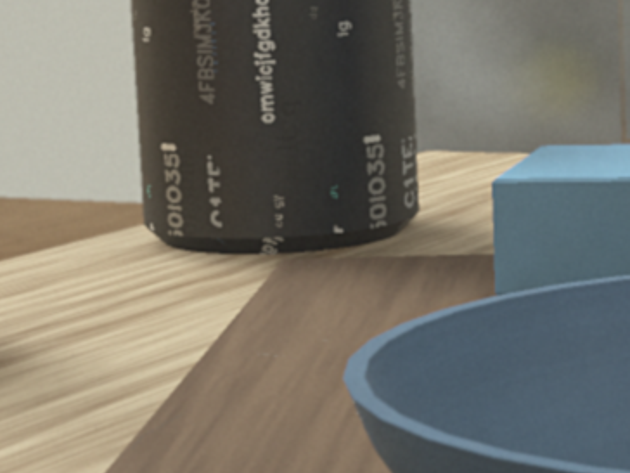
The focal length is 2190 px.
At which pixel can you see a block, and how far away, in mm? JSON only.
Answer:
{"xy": [585, 215], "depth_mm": 555}

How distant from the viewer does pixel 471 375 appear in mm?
354

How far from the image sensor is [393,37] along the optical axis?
657 millimetres

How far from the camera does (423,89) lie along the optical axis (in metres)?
2.007

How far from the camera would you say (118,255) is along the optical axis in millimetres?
665

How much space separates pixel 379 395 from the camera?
1.050 ft

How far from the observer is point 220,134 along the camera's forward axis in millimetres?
644

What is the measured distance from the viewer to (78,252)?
0.675m

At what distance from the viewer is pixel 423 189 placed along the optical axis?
0.778 metres

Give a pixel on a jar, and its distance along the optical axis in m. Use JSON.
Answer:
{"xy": [274, 71], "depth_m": 0.639}
